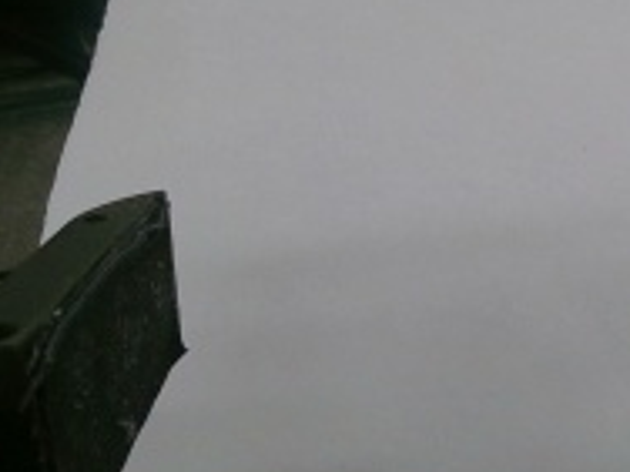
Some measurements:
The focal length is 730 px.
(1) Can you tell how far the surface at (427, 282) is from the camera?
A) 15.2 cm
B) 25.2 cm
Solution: A
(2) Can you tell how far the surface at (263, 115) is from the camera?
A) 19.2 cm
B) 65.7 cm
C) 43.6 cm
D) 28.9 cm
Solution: A
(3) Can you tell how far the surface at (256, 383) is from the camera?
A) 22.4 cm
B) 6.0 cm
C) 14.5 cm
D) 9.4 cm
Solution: C
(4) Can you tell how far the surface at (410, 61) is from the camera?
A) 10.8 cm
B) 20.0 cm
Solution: B
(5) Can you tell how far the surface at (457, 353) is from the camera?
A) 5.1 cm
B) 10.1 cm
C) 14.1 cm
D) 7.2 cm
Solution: C
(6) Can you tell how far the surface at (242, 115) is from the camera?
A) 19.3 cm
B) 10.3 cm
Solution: A
